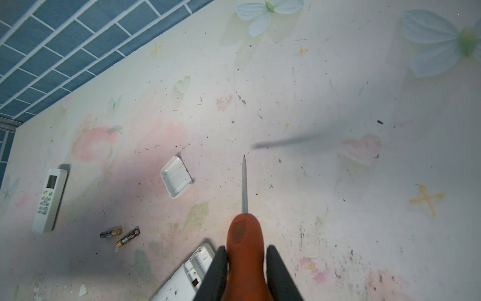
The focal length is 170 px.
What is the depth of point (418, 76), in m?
0.179
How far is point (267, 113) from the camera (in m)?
0.236
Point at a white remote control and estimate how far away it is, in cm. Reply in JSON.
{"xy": [52, 191], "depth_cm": 37.7}
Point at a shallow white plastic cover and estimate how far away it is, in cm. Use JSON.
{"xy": [174, 173], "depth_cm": 27.2}
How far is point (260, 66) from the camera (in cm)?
25.8
